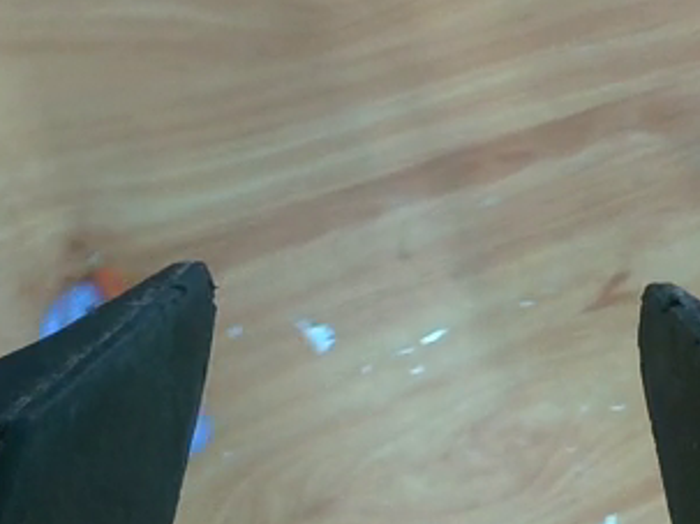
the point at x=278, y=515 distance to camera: 0.309m.
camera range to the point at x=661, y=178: 0.353m.
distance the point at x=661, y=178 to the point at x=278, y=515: 0.194m.
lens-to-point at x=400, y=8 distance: 0.329m.
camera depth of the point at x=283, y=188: 0.315m.
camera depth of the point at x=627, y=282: 0.346m.
